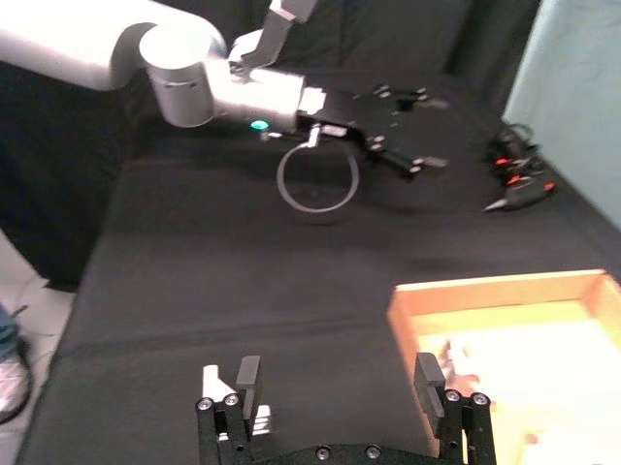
Q: Depth-wise, which is further back, pixel column 114, row 218 or pixel column 598, row 217? Use a full sentence.
A: Comparing how far pixel column 114, row 218 and pixel column 598, row 217 are from the camera, the farther is pixel column 598, row 217.
Q: Depth-wise, which is further back, pixel column 316, row 218 or pixel column 567, row 166? Use a full sentence.
A: Comparing how far pixel column 316, row 218 and pixel column 567, row 166 are from the camera, the farther is pixel column 567, row 166.
Q: Quick one: depth of pixel column 491, row 377? [cm] Use a full sentence.
A: The distance from the camera to pixel column 491, row 377 is 30.8cm.
Q: How distant is pixel column 491, row 377 from pixel column 530, row 346? [cm] Use a full sentence.
A: Measured point to point, pixel column 530, row 346 and pixel column 491, row 377 are 5.4cm apart.
Q: Estimate the true distance between pixel column 298, row 99 and pixel column 598, row 217. [cm] Use a full sentence.
A: The distance separating pixel column 298, row 99 and pixel column 598, row 217 is roughly 40.0cm.
Q: Can you tell how far pixel column 530, row 346 is from the camera? [cm] Use a full sentence.
A: Relative to the camera, pixel column 530, row 346 sits at a depth of 33.2cm.
